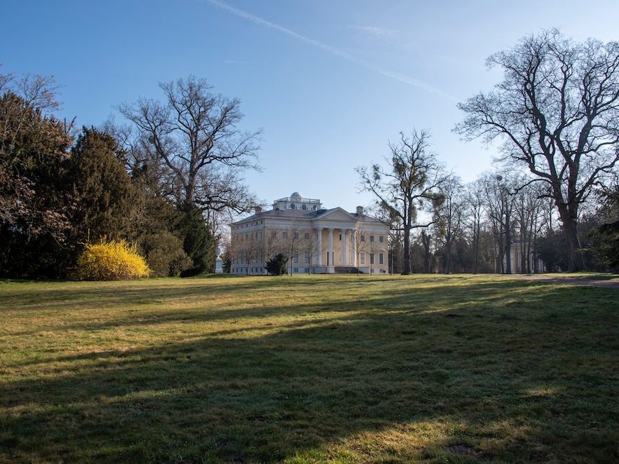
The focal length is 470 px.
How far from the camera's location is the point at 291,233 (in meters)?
61.3

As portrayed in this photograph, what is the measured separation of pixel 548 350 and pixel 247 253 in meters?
45.4

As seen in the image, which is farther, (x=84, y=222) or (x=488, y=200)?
(x=488, y=200)

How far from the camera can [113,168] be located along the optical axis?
79.8 feet

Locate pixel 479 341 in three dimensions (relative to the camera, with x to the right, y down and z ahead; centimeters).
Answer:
(275, 178, 748)

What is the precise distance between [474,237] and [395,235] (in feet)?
37.0

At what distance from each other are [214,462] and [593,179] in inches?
1204

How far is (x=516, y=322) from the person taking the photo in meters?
9.00

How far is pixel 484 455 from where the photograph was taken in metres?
3.47

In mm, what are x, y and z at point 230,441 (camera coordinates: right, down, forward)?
(-636, 1683, 3758)

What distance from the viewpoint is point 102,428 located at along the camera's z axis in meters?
3.98

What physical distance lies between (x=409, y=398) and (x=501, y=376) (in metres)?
1.49

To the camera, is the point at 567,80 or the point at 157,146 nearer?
the point at 567,80

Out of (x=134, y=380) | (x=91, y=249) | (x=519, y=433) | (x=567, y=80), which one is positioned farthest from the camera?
(x=567, y=80)

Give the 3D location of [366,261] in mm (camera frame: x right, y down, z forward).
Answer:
(8975, 4546, 72456)

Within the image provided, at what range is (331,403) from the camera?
4.66 metres

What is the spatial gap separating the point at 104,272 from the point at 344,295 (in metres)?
13.5

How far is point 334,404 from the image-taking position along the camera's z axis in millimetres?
4640

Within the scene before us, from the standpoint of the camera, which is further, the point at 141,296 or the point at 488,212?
the point at 488,212

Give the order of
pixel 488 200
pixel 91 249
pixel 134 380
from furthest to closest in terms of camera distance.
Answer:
pixel 488 200 > pixel 91 249 > pixel 134 380

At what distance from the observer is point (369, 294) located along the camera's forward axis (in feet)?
50.1

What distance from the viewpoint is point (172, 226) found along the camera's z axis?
30.9 metres

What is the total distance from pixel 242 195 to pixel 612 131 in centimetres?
2493
